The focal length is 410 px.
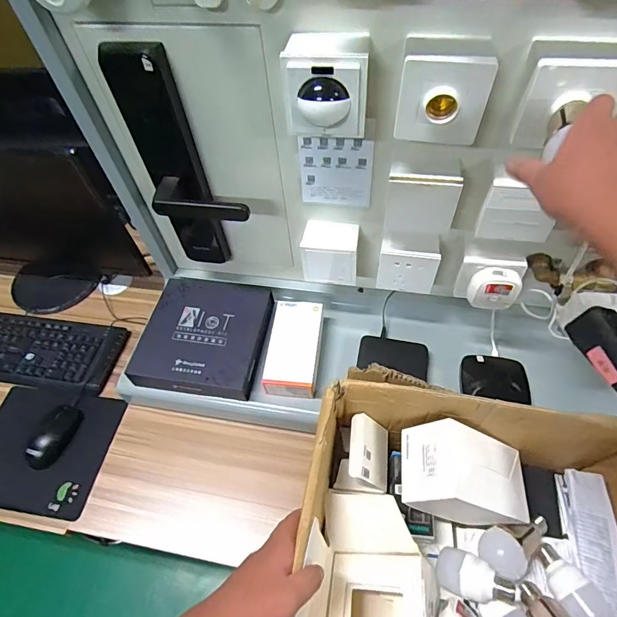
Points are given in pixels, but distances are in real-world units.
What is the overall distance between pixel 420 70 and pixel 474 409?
38.0 cm

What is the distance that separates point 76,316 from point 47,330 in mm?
59

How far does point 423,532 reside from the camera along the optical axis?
0.538 m

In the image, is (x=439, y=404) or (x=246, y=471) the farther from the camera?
(x=246, y=471)

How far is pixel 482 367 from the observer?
0.683 m

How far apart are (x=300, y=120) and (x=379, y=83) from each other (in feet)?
0.348

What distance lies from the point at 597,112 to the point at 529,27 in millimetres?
136

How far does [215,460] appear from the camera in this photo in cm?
76.7

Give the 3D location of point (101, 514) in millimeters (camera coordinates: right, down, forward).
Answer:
(-330, 329, 675)

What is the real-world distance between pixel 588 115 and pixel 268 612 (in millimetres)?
494

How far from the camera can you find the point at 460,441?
0.493 meters

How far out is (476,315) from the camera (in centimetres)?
72.2

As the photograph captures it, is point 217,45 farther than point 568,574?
No

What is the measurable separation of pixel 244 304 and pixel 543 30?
564 millimetres

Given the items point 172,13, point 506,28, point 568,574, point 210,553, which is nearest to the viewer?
point 506,28

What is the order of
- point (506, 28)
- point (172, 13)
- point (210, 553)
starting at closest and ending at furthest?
point (506, 28) → point (172, 13) → point (210, 553)

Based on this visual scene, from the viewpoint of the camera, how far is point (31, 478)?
774 millimetres

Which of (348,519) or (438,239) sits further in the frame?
(438,239)

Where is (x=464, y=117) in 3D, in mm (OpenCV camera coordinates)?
(159, -195, 407)

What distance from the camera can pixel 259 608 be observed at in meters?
0.367

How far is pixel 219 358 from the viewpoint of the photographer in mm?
694

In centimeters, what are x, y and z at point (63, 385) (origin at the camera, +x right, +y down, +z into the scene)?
(-45.7, 14.3, 77.9)

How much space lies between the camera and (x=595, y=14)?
1.215 feet
